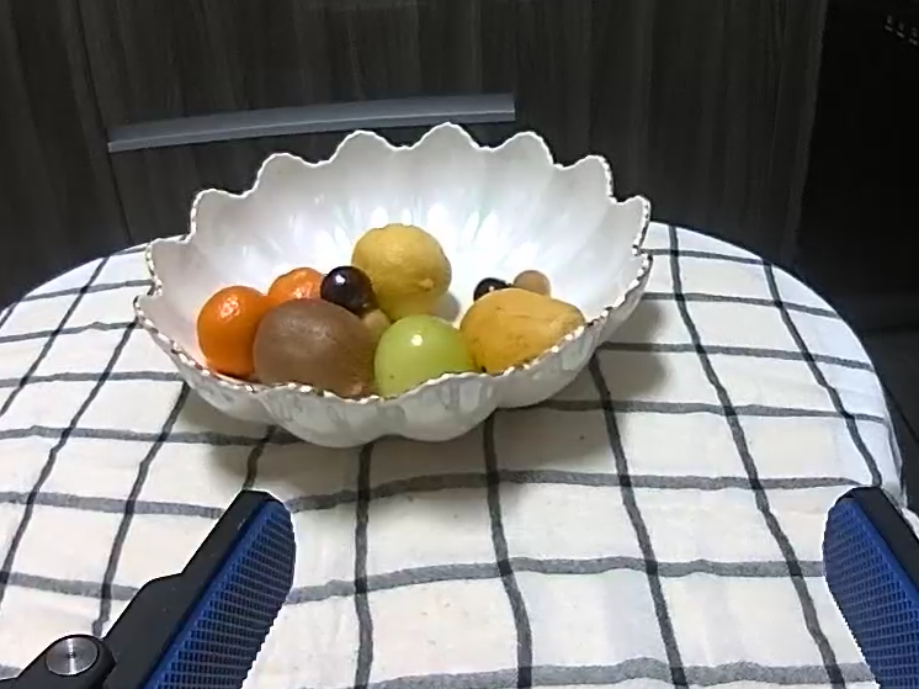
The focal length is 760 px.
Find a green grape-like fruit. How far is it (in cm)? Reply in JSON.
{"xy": [424, 354], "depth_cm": 35.2}
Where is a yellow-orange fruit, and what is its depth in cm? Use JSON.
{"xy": [519, 329], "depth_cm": 36.1}
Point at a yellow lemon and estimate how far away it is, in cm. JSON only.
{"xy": [402, 271], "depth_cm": 40.8}
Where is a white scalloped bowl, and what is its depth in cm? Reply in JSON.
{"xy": [547, 203], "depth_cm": 49.4}
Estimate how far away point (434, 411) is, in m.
0.309
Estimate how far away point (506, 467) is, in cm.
35.3
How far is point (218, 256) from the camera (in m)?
0.444
